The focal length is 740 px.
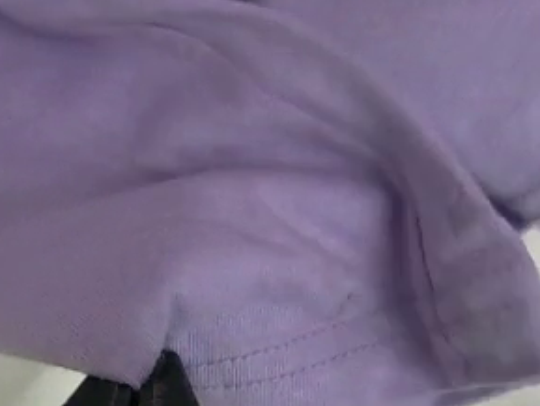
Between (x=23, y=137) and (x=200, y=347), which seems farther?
(x=23, y=137)

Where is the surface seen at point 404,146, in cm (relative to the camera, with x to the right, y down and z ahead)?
(2.8, -1.1, 16.3)

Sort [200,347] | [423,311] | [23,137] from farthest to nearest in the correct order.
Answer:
1. [23,137]
2. [423,311]
3. [200,347]

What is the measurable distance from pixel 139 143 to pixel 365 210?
5.7 cm

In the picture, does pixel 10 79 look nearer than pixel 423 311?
No

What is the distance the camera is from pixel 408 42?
0.178 meters

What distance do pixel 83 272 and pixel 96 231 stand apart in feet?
0.041

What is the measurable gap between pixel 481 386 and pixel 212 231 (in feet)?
0.221

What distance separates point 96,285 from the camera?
14.8 centimetres

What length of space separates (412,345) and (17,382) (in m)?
0.139

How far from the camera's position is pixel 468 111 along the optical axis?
175 mm

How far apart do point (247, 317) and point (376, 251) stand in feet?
0.112

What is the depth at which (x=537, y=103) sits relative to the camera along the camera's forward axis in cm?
17.6

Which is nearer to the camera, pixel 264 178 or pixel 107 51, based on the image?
pixel 264 178

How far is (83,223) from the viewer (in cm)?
16.9

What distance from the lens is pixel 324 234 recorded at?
6.40 inches

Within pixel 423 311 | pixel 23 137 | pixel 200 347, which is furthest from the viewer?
pixel 23 137

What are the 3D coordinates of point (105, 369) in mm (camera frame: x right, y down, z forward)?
(-29, 30, 127)

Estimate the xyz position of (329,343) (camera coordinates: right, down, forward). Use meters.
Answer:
(0.013, 0.030, 0.158)

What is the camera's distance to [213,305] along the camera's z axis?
147 mm

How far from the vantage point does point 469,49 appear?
6.96 inches

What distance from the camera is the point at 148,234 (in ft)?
0.503

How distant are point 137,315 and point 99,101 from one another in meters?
0.069
